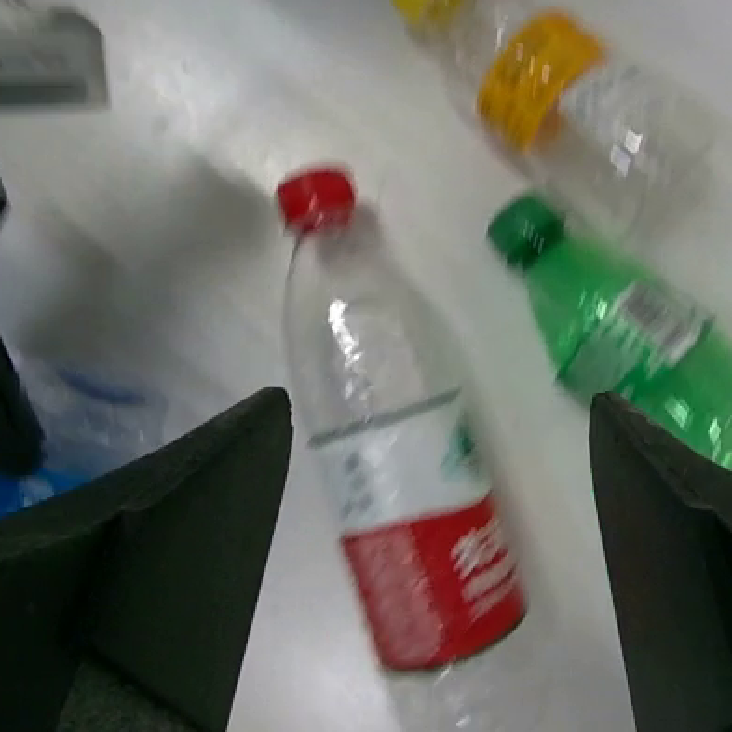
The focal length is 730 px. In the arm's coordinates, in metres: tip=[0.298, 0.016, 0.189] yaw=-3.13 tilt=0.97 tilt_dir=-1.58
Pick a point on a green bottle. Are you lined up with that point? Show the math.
Green bottle: at (624, 332)
Going straight down, the gripper lands at: (440, 396)
Error right in the image: about 0.067 m
Error up in the image: about 0.023 m
Image right, in the arm's axes = (cos(yaw), sin(yaw)) = (cos(-3.13), sin(-3.13)) = (-1.000, -0.012)
Image up, in the arm's axes = (-sin(yaw), cos(yaw)) = (0.012, -1.000)
Move = error right * image right + error up * image up = 0.067 * (-1.000, -0.012) + 0.023 * (0.012, -1.000) = (-0.067, -0.024) m
Target = tip + move = (0.298, 0.016) + (-0.067, -0.024) = (0.231, -0.008) m
Length of the move = sqrt((-0.067)^2 + (-0.024)^2) = 0.071 m
Lined up (within 0.02 m)? 0.071 >= 0.02, so no
